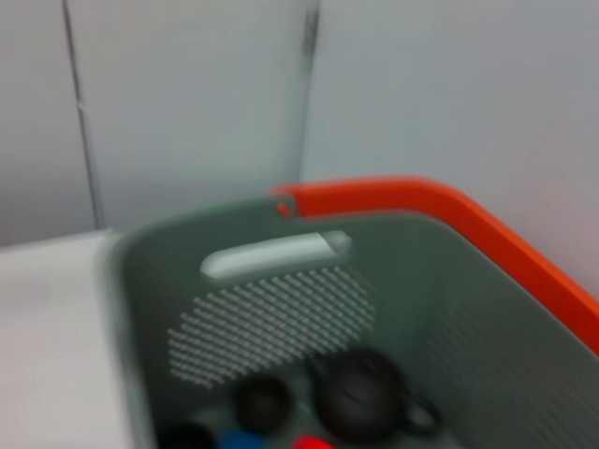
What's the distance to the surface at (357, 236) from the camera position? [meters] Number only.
0.431

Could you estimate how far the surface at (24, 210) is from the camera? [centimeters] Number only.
66.4

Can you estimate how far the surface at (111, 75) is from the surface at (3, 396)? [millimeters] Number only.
328

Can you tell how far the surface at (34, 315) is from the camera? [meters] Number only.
0.526

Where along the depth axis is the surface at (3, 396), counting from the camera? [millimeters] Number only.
458

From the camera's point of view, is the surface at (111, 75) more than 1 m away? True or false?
false

